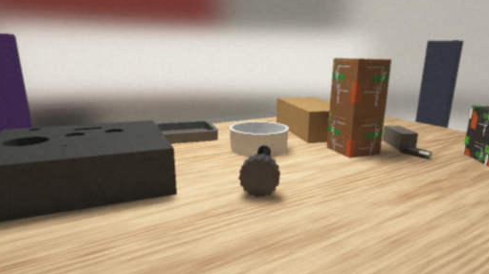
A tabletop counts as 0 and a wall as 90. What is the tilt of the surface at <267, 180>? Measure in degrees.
90
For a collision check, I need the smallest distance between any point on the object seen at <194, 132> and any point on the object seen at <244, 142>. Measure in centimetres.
5.1
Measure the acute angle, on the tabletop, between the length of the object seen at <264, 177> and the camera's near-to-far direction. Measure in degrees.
6
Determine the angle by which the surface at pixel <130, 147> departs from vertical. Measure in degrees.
89
